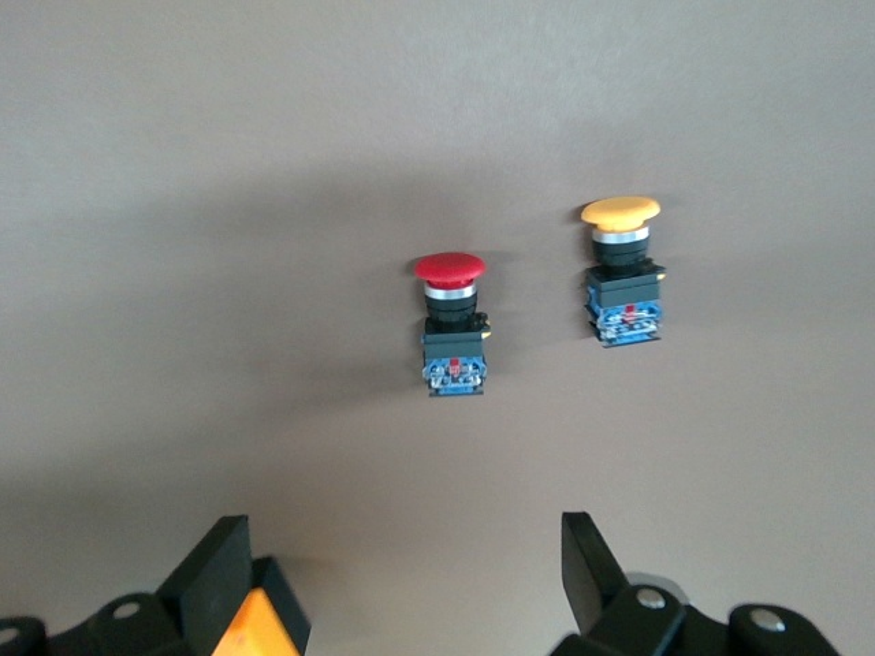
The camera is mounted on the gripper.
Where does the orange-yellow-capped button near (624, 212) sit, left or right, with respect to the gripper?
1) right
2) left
1
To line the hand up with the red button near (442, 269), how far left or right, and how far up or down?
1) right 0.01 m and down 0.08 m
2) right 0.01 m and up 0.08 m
2
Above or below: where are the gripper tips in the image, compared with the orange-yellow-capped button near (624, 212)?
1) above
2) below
2
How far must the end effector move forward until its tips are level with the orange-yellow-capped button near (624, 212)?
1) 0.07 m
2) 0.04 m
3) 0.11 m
3
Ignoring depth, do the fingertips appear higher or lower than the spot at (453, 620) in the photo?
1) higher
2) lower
1
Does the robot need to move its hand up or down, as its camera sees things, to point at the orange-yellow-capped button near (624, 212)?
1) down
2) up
2
